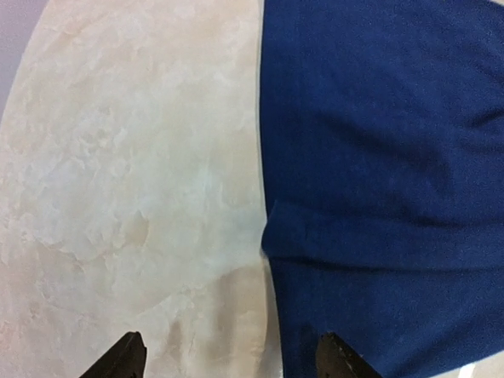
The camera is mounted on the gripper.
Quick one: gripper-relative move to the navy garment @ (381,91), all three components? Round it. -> Right by 9 centimetres, up by 8 centimetres, forward by 10 centimetres
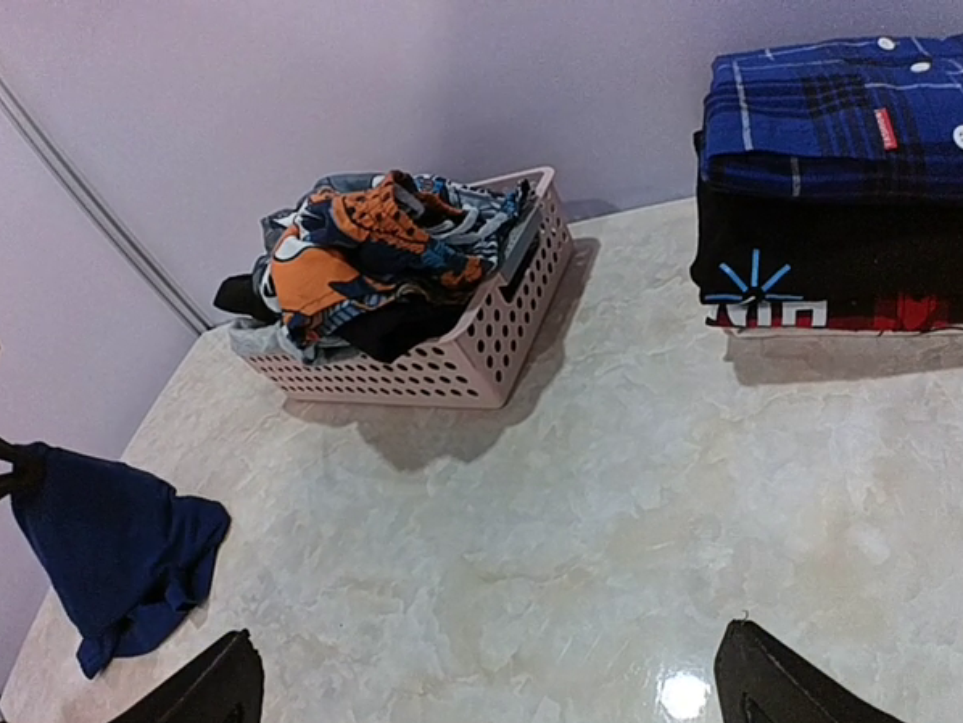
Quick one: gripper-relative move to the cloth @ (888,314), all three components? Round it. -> Right by 23 centimetres, up by 2 centimetres, forward by 18 centimetres
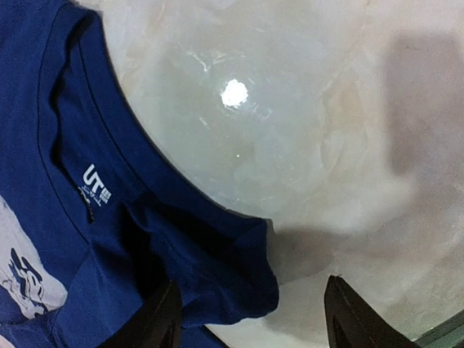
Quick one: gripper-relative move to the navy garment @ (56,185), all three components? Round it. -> Left by 12 centimetres, up by 1 centimetre, forward by 6 centimetres
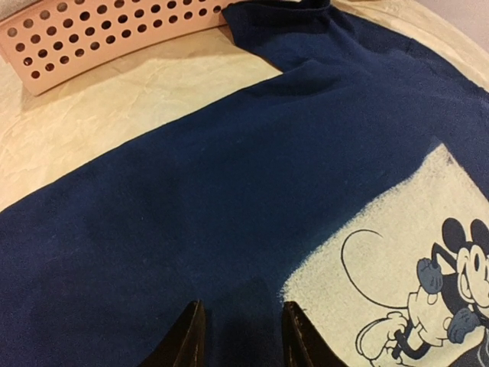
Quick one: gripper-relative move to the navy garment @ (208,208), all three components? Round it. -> Left by 2 centimetres, up by 2 centimetres, forward by 5 centimetres
